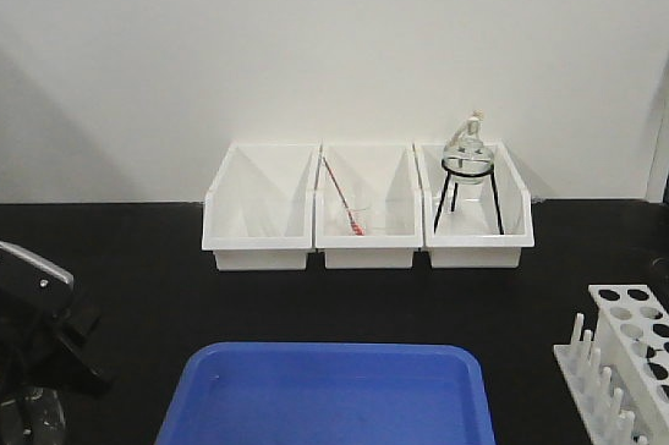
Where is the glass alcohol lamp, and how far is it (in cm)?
(467, 159), 93.7 cm
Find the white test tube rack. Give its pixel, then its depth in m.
(636, 360), 0.603 m
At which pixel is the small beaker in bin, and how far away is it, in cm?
(345, 226), 98.7 cm
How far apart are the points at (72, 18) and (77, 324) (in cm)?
58.2
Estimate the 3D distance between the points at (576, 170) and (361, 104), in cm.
40.1
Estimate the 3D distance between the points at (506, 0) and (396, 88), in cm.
22.2
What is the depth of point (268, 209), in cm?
103.8
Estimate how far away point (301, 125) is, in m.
1.024
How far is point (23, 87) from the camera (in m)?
0.987
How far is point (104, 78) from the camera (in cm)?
99.1
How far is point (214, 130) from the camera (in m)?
1.017
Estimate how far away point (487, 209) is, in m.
1.045
